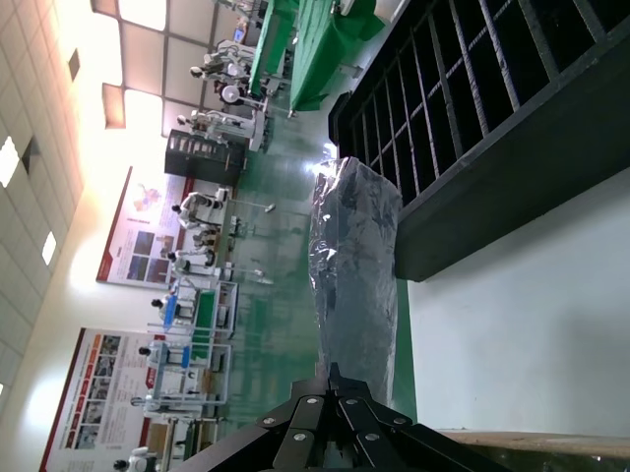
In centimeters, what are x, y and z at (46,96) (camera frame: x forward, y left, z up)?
(570.2, 396.6, 205.3)

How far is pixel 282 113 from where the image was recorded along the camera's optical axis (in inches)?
227.36

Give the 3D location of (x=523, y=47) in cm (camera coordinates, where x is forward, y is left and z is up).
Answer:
(38.6, -21.3, 18.9)

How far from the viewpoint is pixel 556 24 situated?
1.146ft

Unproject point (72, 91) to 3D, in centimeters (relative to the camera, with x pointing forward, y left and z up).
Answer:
(649.7, 408.0, 242.1)

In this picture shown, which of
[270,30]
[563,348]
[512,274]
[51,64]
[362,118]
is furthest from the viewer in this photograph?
[51,64]

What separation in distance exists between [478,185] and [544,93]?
11.7cm

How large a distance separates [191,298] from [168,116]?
13.688ft

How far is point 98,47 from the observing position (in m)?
7.177

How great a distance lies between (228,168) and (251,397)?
4.581 metres

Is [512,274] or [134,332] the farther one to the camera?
[134,332]

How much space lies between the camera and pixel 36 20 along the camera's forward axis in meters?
5.196

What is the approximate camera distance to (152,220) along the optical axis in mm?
7612

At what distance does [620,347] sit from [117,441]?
7.624 meters

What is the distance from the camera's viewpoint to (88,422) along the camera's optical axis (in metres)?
6.241

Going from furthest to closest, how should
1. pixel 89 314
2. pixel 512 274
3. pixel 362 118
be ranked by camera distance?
pixel 89 314
pixel 362 118
pixel 512 274

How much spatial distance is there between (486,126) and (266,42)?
4443 millimetres

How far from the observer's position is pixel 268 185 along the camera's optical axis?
581.1 centimetres

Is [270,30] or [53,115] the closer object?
[270,30]

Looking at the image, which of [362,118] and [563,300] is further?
[362,118]

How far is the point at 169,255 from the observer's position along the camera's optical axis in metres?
6.910

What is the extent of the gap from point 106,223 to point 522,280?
8.110 m

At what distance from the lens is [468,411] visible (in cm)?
50.2
